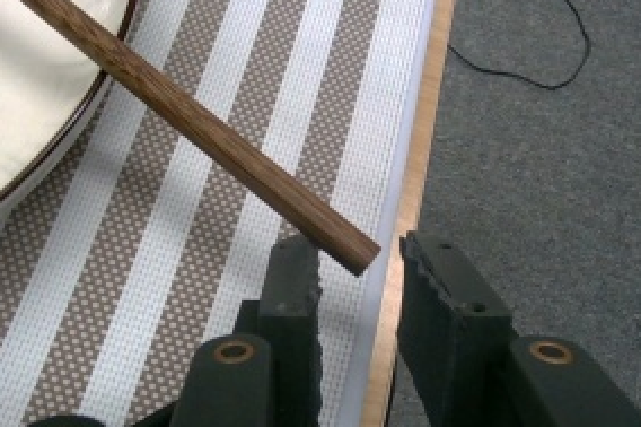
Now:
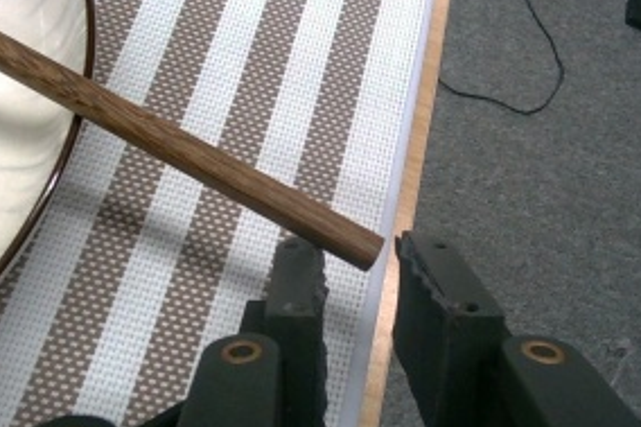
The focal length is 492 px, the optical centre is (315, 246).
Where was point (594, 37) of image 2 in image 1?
[622, 9]
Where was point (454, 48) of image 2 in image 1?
[477, 25]
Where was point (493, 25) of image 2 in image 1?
[516, 1]
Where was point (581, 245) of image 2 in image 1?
[609, 219]
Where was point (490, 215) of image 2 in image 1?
[516, 191]
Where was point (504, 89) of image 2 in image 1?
[528, 64]
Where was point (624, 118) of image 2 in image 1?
out of view
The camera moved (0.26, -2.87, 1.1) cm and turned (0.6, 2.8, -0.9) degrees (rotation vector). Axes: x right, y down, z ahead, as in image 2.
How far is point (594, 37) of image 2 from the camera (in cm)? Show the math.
Match in image 1: (622, 9)
Lens distortion: small
Corrected for the turn = (622, 9) rotated by (-0.6, -2.8, 0.9) degrees = (592, 26)
Shift in y = 26 − 37 = -11 px
Pixels from centre = 26 − 246 = -220 px
Depth = (focal length × move down − pixels from centre × move ahead) ÷ shift = (492 × (-2.87) − (-220) × 1.1) ÷ (-11) = (-1412.04 − (-242)) ÷ (-11) = -1170.04 ÷ (-11) = 106.4 cm
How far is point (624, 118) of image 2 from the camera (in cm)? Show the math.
Match in image 1: out of view, so can't triangulate
Depth by eye ≈ 100.5 cm
